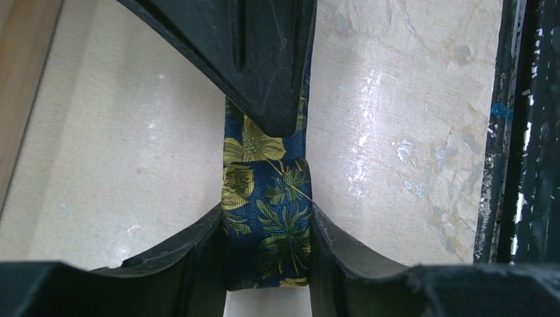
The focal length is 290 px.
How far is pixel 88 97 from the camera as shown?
0.535ft

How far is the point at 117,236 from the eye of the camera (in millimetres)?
157

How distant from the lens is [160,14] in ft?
0.302

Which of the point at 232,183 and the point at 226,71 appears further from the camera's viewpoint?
the point at 232,183

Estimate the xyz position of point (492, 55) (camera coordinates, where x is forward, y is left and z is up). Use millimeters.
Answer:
(186, -137, 68)

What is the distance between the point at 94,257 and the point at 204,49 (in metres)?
0.132

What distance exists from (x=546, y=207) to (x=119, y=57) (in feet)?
0.901

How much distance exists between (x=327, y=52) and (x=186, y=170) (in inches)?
4.39

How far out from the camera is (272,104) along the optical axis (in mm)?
112

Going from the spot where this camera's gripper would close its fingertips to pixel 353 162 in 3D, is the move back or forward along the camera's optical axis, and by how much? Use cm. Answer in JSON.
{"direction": "forward", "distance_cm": 2.3}

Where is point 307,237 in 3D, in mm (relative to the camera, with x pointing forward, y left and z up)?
(120, -10, -33)

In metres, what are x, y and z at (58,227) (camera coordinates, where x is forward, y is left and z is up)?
(0.155, 0.124, -0.037)

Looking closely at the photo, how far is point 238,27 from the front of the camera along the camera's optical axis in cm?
9.6

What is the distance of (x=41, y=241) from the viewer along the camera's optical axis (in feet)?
0.505

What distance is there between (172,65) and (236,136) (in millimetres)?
68

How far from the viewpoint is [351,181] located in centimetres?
17.0

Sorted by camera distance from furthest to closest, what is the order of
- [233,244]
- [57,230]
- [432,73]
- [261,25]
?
[432,73]
[57,230]
[233,244]
[261,25]

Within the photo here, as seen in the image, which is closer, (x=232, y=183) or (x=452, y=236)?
(x=232, y=183)

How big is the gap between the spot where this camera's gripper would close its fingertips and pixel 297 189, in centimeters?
3.0

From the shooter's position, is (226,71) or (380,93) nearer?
(226,71)

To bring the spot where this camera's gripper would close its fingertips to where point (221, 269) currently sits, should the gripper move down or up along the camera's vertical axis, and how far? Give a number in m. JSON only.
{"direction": "down", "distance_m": 0.019}

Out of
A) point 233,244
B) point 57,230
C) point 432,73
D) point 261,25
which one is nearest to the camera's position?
point 261,25

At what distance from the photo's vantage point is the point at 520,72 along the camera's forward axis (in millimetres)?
189

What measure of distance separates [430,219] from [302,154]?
0.310ft

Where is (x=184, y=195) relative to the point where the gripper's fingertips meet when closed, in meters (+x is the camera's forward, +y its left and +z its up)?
(0.014, 0.049, 0.004)

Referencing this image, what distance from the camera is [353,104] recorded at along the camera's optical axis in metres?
0.175

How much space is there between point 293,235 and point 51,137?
0.148 m
